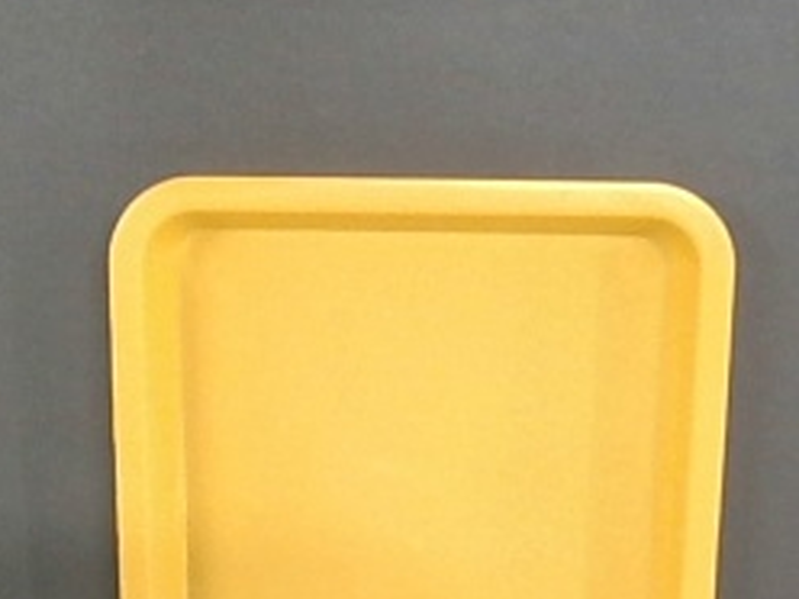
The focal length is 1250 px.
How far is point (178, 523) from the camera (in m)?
0.569
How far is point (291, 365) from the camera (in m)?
0.560
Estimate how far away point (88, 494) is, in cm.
57.6
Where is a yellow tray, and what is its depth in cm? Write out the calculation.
Pixel: (417, 407)
Edges: (120, 537), (716, 537)
Apparent size = 716 - 120 = 596 px
Real size ≈ 26.3 cm
Depth = focal length · real size / apparent size = 1250 · 26.3 / 596 = 55.2 cm
